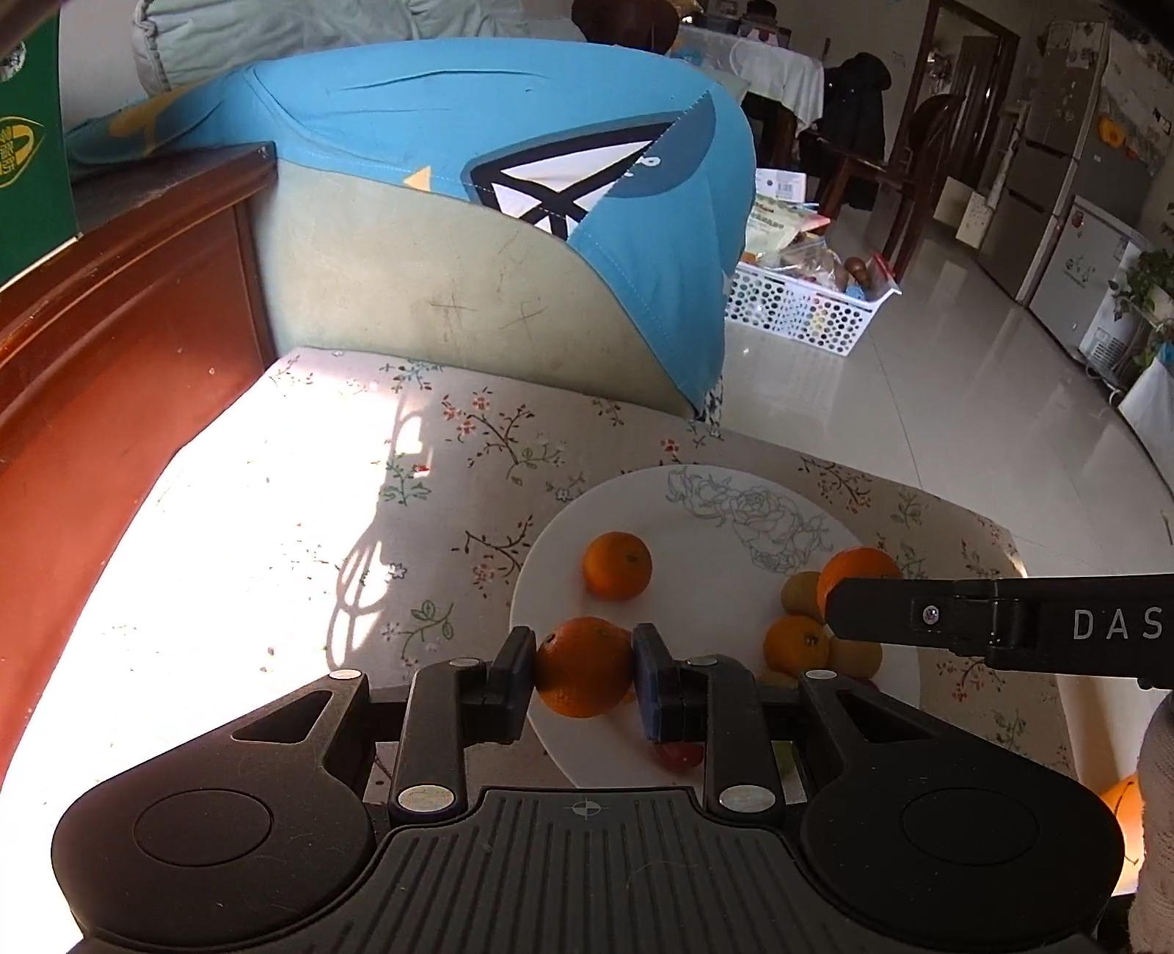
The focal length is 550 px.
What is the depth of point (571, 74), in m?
0.214
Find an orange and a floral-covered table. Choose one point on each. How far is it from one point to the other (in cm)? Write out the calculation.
Orange: pixel (584, 676), depth ≈ 13.0 cm
Floral-covered table: pixel (309, 514), depth ≈ 26.5 cm
Offset in the image plane ≈ 15.2 cm
Depth offset = 26.5 - 13.0 = 13.5 cm
Distance = sqrt(offset in the image plane^2 + depth offset^2) = sqrt(15.2^2 + 13.5^2) = 20.3 cm
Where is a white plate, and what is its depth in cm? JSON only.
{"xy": [705, 536], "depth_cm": 28.4}
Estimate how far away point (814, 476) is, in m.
0.331
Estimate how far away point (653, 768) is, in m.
0.198
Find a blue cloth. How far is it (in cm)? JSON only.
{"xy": [514, 147], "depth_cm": 24.3}
